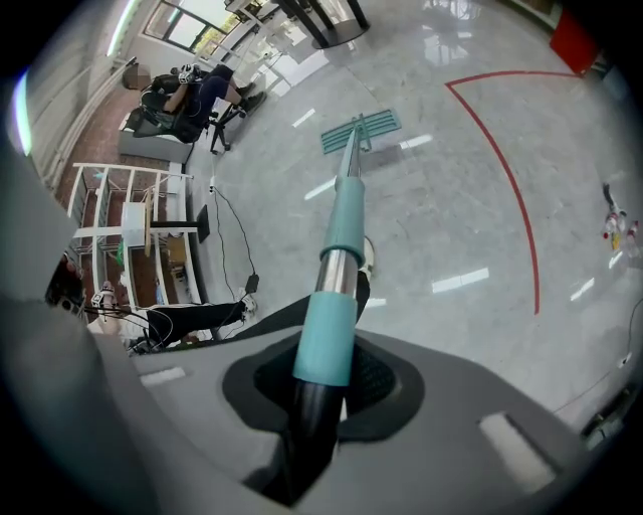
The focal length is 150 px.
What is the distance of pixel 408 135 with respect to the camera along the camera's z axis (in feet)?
1.655

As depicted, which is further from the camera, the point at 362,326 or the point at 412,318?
the point at 362,326

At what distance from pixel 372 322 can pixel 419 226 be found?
0.475 metres

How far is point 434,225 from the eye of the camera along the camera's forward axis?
0.517m

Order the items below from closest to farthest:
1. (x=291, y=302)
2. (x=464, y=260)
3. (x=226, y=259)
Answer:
1. (x=464, y=260)
2. (x=291, y=302)
3. (x=226, y=259)

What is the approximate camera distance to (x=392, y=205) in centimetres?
58.7

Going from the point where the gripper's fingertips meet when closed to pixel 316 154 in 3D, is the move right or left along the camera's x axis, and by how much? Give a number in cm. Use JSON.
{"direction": "left", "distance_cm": 5.7}

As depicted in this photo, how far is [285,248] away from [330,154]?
0.579m

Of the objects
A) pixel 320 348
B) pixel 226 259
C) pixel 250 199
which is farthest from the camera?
pixel 226 259

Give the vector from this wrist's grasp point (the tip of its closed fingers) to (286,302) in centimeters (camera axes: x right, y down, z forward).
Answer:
(-25.9, 24.7, 80.6)

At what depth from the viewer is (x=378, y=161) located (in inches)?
23.13

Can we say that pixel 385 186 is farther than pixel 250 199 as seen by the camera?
No

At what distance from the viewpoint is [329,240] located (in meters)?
0.100

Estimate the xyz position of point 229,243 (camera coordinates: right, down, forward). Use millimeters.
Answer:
(-885, -100, 1198)

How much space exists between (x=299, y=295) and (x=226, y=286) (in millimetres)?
945

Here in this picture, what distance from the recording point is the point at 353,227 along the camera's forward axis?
4.07 inches

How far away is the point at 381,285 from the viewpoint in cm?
63.5

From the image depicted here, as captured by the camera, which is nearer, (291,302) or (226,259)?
(291,302)

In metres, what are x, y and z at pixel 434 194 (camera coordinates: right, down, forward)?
(0.420, -0.240, 0.502)

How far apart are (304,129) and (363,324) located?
3.728 feet

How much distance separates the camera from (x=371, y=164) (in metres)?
0.604

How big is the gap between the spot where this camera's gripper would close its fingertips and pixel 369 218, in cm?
60.2

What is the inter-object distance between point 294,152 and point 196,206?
1.818 m

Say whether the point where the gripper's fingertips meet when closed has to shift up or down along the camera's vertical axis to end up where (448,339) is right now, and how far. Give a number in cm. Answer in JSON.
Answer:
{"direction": "down", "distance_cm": 31.4}

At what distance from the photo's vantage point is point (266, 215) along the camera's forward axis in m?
0.933

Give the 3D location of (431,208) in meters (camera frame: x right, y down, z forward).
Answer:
(0.407, -0.184, 0.515)

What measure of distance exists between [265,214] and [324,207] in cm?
44.4
